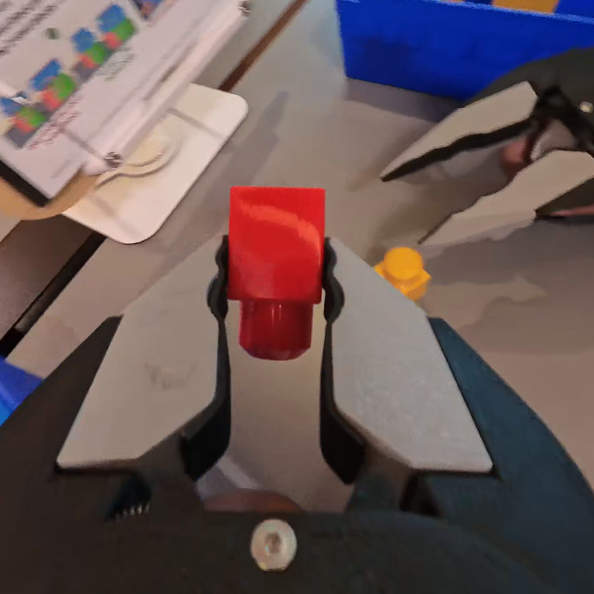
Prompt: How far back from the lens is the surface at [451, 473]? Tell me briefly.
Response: Somewhere near 6.5 cm.

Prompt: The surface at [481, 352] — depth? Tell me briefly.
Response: 30.8 cm.

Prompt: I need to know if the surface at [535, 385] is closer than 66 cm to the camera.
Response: Yes

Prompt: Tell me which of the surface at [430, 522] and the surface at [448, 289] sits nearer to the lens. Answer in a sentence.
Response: Pretty sure it's the surface at [430, 522].

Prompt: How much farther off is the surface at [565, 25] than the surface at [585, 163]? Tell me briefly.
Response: 8.2 cm, approximately.

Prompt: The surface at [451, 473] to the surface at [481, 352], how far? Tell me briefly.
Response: Straight line: 26.9 cm.

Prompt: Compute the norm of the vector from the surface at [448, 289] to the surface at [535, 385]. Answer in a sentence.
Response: It comes to 9.2 cm.

